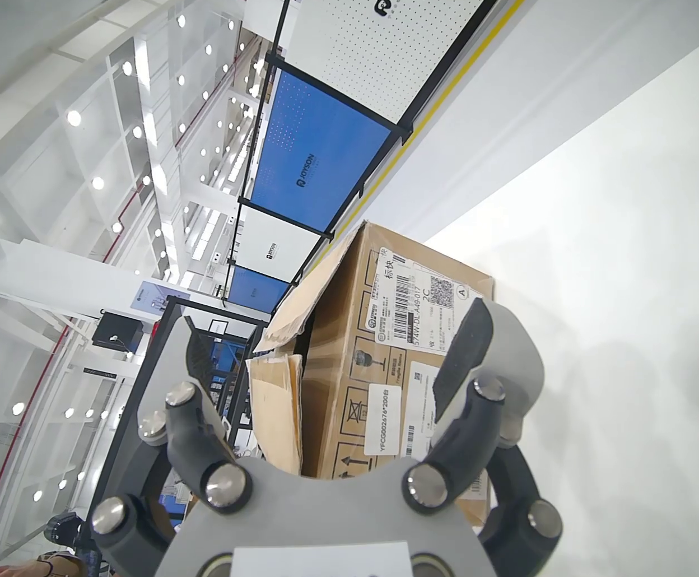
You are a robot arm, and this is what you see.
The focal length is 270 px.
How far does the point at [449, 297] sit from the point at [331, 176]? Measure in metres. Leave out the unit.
2.64

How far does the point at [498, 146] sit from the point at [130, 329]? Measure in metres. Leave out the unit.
3.86

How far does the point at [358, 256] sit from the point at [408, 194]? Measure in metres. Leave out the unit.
1.83

